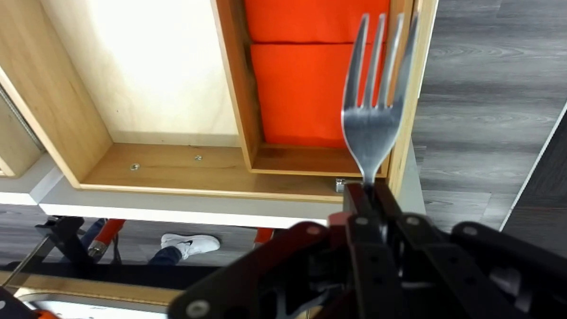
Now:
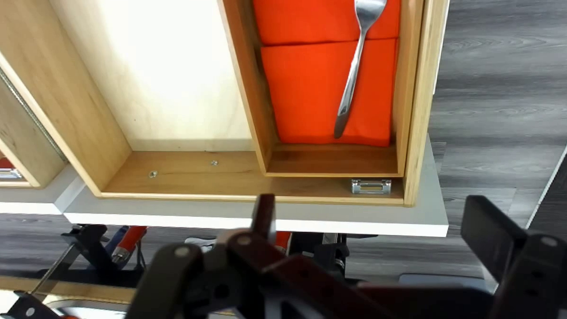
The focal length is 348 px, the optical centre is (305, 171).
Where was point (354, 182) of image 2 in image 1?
[338, 181]
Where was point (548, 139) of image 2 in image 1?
[522, 146]
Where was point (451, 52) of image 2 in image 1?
[433, 58]
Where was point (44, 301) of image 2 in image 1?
[16, 294]
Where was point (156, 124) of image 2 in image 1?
[140, 117]
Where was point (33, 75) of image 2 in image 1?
[13, 60]
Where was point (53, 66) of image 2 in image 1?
[34, 52]
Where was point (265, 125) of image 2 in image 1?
[252, 122]
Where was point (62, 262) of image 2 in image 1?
[36, 255]
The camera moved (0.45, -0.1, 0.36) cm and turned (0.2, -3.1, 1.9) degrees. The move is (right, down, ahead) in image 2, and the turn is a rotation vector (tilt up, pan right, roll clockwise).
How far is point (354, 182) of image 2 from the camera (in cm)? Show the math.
Match in image 1: (338, 181)
Lens distortion: small
With the camera's turn undone = (338, 181) rotated by (-0.2, 3.1, -1.9) degrees = (357, 181)
Parallax in x = 357 − 354 = 3 px, too small to triangulate
Depth ≈ 37.5 cm
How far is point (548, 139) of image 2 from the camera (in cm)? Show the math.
Match in image 1: (522, 146)
Lens distortion: small
With the camera's turn undone = (522, 146) rotated by (-0.2, 3.1, -1.9) degrees = (548, 139)
Parallax in x = 548 − 548 = 0 px, too small to triangulate
Depth ≈ 127.3 cm
